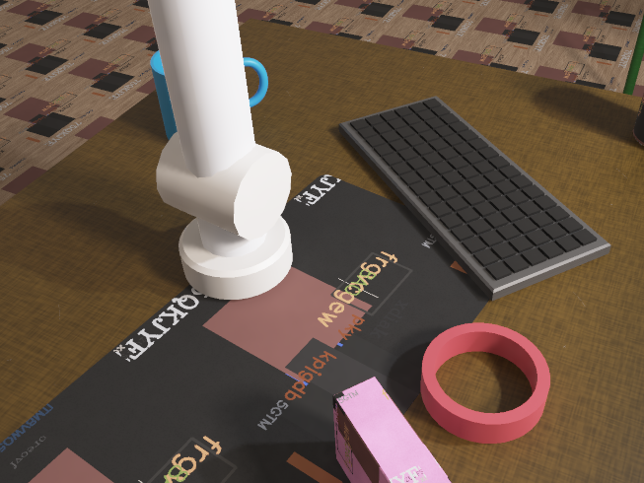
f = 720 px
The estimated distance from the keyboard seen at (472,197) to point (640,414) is 25.9 cm.
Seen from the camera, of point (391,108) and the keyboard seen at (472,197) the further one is point (391,108).
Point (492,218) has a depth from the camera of 66.9 cm.
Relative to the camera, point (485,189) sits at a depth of 70.2 cm.
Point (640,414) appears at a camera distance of 52.1 cm.
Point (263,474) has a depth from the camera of 50.1 cm.
